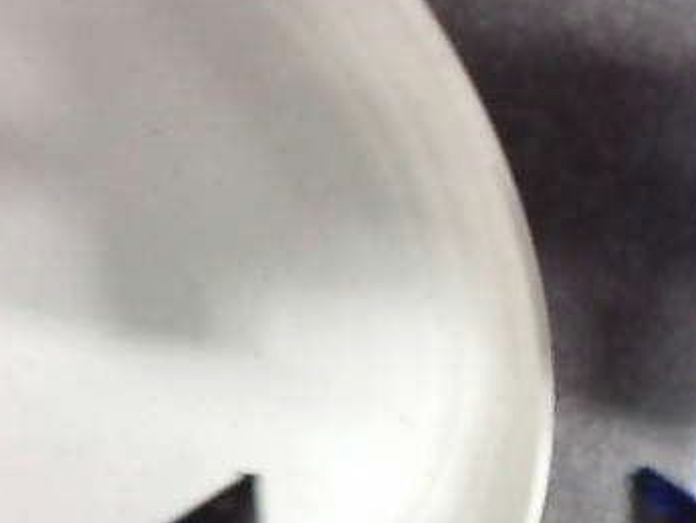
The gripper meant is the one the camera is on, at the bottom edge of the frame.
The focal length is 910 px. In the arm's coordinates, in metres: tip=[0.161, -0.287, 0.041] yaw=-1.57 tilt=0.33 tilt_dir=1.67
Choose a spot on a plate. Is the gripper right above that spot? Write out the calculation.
Plate: at (89, 233)
Where the gripper would land: (486, 434)
Error right in the image ≈ -0.074 m
Error up in the image ≈ 0.028 m
Image right, in the arm's axes = (cos(yaw), sin(yaw)) = (cos(-1.57), sin(-1.57)) = (0.001, -1.000)
Image up, in the arm's axes = (-sin(yaw), cos(yaw)) = (1.000, 0.001)
Move = error right × image right + error up × image up = -0.074 × (0.001, -1.000) + 0.028 × (1.000, 0.001) = (0.028, 0.074) m
Target = tip + move = (0.161, -0.287) + (0.028, 0.074) = (0.189, -0.213) m
Distance to move = √(0.028² + 0.074²) = 0.079 m
Lined up (within 0.02 m)? 0.079 ≥ 0.02, so no
